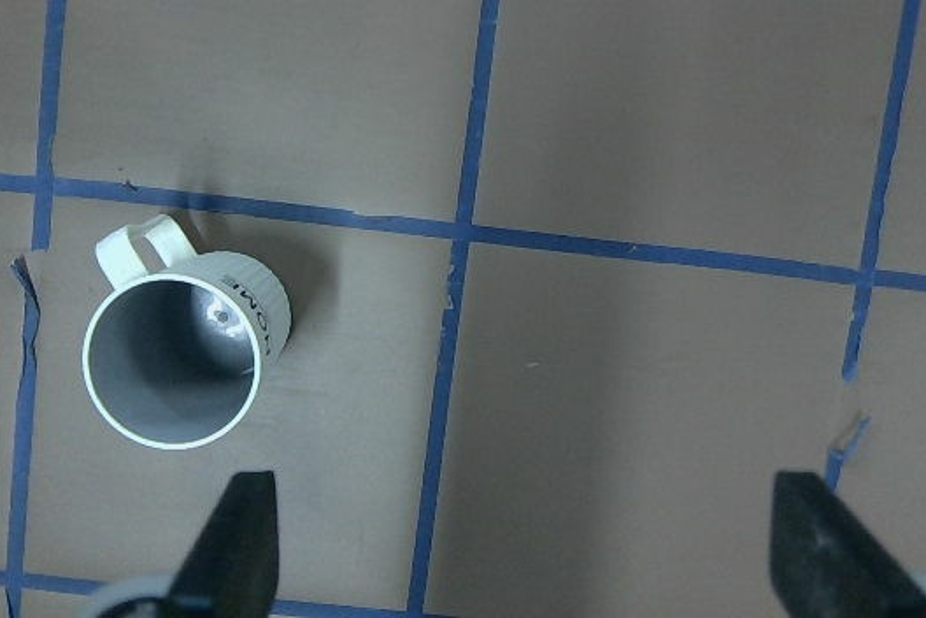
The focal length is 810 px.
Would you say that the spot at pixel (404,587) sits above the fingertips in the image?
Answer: no
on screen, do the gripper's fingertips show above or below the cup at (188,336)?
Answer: below
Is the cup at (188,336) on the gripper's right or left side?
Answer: left
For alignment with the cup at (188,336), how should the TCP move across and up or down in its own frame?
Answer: 16.6 cm to the left, then 5.3 cm down
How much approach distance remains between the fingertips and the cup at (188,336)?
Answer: 30.3 cm
